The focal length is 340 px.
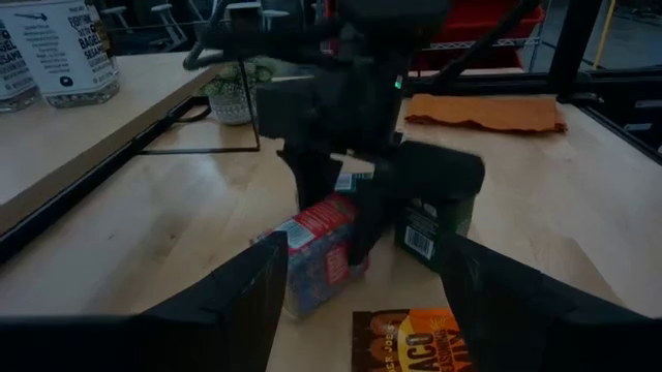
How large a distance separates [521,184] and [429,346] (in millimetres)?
254

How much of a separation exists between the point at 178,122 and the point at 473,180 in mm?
579

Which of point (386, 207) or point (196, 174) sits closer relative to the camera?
point (386, 207)

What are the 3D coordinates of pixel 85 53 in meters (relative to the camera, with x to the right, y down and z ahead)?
(-0.192, -0.105, 0.256)

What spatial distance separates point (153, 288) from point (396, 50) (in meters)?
0.278

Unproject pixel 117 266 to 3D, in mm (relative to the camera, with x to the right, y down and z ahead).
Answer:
(-208, 74, 320)

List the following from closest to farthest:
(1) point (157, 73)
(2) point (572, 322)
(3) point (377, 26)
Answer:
(2) point (572, 322) → (3) point (377, 26) → (1) point (157, 73)

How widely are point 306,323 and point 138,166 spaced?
0.379 m

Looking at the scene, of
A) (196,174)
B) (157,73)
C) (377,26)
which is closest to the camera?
(377,26)

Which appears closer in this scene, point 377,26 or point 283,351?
point 377,26

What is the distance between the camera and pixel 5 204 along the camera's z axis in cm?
15.5

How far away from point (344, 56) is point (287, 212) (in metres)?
0.200

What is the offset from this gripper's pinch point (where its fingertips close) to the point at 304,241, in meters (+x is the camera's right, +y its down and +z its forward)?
(-0.030, 0.017, 0.124)

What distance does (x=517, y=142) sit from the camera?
0.476m

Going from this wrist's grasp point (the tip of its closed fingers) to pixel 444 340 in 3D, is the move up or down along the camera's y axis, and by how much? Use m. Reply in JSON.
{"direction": "down", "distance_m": 0.083}

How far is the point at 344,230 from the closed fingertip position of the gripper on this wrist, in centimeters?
13.6

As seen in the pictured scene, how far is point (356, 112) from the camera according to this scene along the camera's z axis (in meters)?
0.213

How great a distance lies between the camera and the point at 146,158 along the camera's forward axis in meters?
0.509

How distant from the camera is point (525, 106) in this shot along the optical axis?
55.4 cm

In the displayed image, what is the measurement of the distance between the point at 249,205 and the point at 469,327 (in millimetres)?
331

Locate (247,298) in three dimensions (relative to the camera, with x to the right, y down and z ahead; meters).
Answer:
(-0.018, 0.023, 0.070)

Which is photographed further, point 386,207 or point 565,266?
point 565,266

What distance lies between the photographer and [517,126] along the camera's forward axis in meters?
0.497

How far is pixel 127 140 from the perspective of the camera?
0.767ft

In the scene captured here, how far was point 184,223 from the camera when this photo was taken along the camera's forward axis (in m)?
0.369

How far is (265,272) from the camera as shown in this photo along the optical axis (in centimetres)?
8.0

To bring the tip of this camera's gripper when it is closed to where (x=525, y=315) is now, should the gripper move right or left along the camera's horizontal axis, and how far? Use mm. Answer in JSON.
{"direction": "right", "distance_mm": 28}
